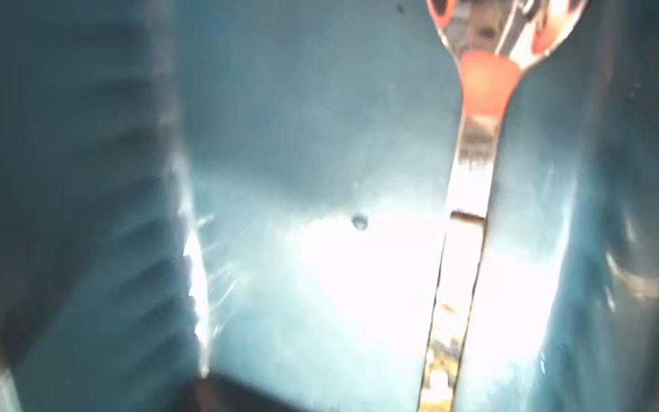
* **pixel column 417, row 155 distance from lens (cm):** 14.2
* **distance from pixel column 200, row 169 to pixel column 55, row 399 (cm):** 8.0
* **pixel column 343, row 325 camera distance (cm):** 17.6
